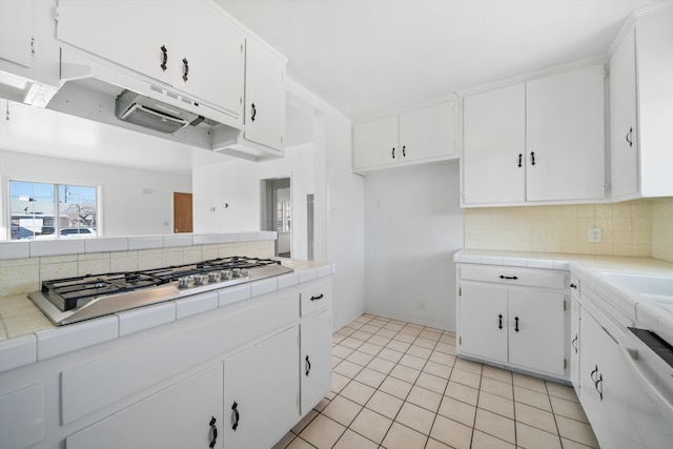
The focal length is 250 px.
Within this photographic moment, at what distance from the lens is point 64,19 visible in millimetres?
941

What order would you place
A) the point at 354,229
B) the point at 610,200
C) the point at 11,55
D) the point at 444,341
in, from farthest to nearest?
the point at 354,229 > the point at 444,341 > the point at 610,200 > the point at 11,55

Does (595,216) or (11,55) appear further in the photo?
(595,216)

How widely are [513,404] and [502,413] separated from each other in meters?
0.16

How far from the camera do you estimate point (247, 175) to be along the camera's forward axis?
4.62 meters

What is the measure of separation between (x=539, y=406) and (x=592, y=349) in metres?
0.62

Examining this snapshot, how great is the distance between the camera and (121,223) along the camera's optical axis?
9.09 ft

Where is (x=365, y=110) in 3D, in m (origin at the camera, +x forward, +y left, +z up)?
(2.89, -0.33, 1.31)

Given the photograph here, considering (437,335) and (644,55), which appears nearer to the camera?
(644,55)

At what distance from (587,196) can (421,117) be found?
5.16 feet

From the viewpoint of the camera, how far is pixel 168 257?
4.60 ft

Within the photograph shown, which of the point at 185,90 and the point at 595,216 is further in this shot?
the point at 595,216

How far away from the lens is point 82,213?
8.76ft

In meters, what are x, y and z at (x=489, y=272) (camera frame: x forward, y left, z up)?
(2.07, -1.26, -0.40)

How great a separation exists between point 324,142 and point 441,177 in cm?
138

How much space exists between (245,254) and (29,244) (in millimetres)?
1014

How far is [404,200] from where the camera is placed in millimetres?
3123

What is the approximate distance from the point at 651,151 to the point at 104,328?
107 inches

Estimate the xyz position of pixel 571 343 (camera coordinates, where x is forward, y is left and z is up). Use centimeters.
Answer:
(175, -165, -83)

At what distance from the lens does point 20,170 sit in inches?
106

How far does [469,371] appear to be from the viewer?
2047mm

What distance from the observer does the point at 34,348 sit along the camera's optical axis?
59cm

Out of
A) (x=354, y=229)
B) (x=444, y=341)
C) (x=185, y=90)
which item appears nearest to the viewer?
(x=185, y=90)
